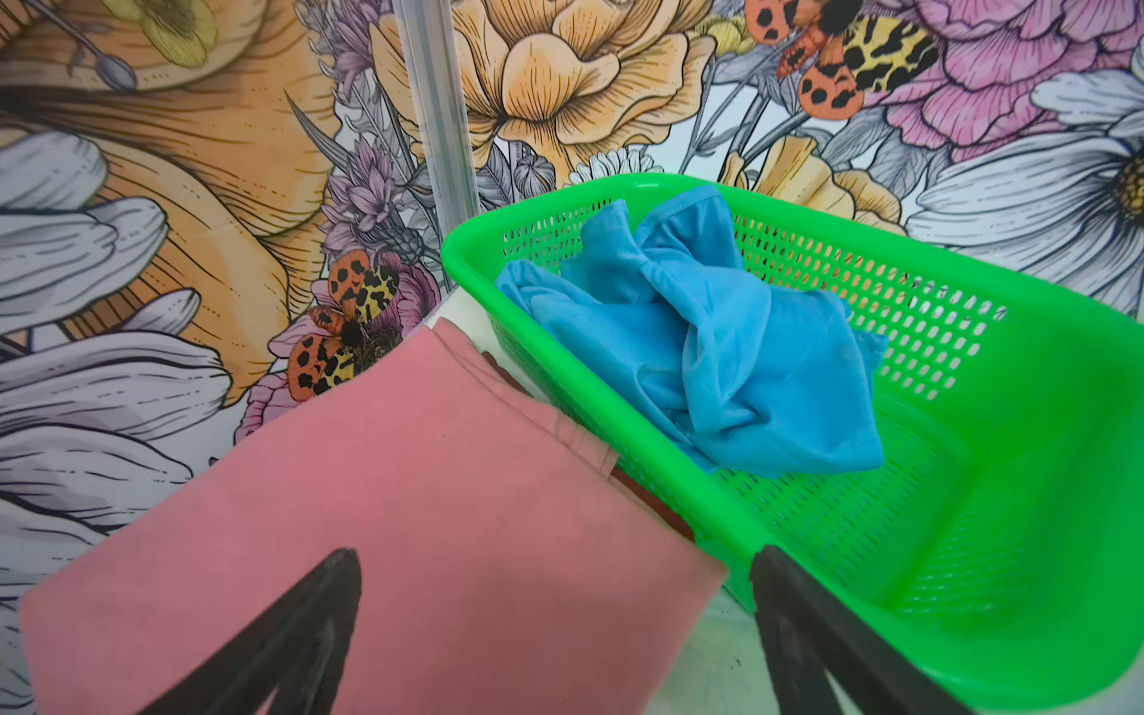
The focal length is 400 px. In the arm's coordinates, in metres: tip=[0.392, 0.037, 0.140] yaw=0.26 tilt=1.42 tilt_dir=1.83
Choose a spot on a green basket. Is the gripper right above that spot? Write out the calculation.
Green basket: at (979, 547)
Going straight down, the gripper lands at: (561, 684)
Offset right in the picture ≈ 0.180 m
Offset up in the picture ≈ 0.042 m
Picture right, in the arm's axes = (cos(yaw), sin(yaw)) = (cos(0.26), sin(0.26)) = (0.966, 0.257)
Picture up, in the arm's axes = (-sin(yaw), cos(yaw)) = (-0.257, 0.966)
Move = offset right × picture right + offset up × picture up = 0.180 × (0.966, 0.257) + 0.042 × (-0.257, 0.966) = (0.163, 0.087) m
Target = tip + move = (0.392, 0.037) + (0.163, 0.087) = (0.555, 0.124) m
Length of the move = √(0.163² + 0.087²) = 0.185 m
Lined up (within 0.02 m)? 0.185 ≥ 0.02, so no
